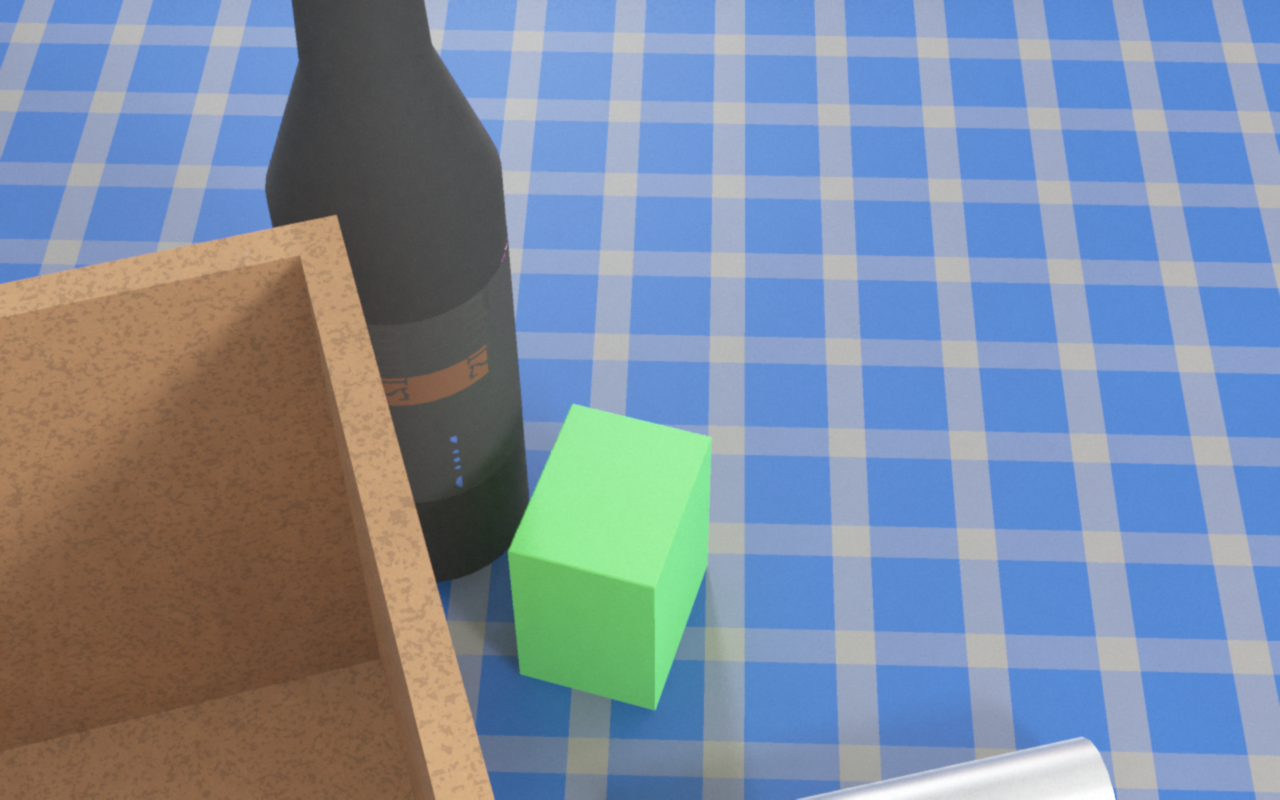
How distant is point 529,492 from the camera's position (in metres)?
0.618

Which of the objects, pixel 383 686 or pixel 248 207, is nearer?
pixel 383 686

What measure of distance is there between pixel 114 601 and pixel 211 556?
0.094 ft

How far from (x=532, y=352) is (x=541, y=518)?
12.8 centimetres

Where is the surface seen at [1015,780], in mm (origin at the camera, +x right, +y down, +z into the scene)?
(98, 99, 524)

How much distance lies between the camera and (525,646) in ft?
1.848

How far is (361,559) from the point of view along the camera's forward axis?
528 millimetres

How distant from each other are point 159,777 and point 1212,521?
1.043 ft

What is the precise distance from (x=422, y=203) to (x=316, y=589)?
119mm

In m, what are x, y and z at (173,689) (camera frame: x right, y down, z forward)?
(-0.130, 0.081, 0.559)

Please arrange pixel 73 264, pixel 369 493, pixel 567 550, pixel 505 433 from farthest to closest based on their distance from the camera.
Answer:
1. pixel 73 264
2. pixel 505 433
3. pixel 567 550
4. pixel 369 493

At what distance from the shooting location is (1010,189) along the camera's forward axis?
0.700m

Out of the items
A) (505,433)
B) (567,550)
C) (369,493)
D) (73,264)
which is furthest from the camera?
(73,264)

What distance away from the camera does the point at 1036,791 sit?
20.55 inches

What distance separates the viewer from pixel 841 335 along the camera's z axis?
0.658 meters

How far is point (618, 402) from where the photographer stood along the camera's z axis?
0.640 m

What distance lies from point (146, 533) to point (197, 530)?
0.013 meters

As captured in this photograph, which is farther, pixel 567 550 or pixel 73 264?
pixel 73 264

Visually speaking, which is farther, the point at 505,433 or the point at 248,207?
the point at 248,207

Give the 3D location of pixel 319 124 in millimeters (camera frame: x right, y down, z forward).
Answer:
(-76, -65, 475)

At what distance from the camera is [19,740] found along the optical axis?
21.91 inches

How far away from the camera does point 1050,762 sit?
0.527 meters

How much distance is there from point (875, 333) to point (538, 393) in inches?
4.43
